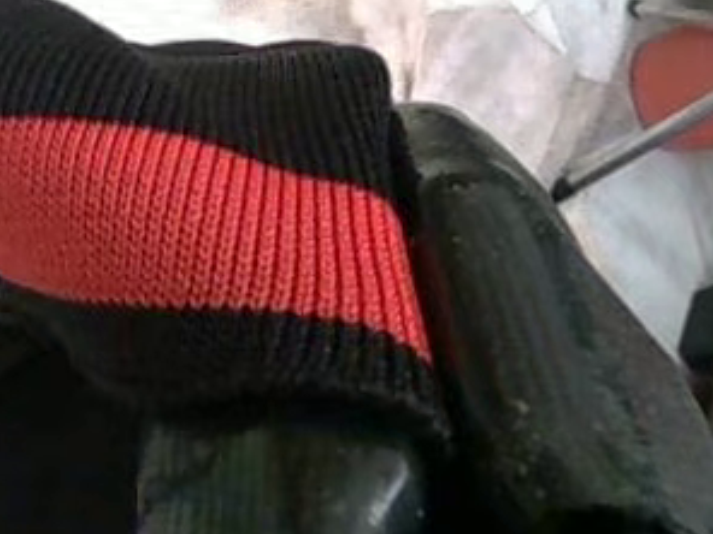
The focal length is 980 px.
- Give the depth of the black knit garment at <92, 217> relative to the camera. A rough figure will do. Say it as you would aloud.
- Six centimetres
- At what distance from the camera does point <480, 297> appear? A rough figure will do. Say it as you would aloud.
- Six centimetres
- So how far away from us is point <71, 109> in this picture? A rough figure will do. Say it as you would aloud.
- Six centimetres
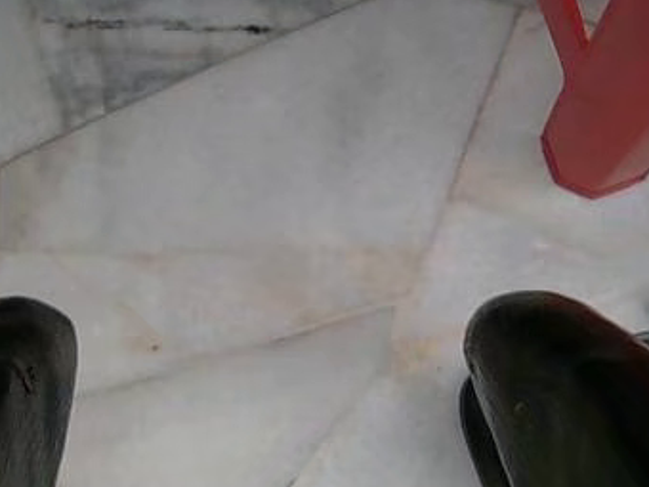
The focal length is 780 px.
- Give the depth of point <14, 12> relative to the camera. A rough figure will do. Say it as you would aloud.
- Seventy-three centimetres
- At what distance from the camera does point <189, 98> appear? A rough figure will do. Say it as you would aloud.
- Sixty-nine centimetres
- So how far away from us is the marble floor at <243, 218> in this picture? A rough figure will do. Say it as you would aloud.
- Sixty-seven centimetres
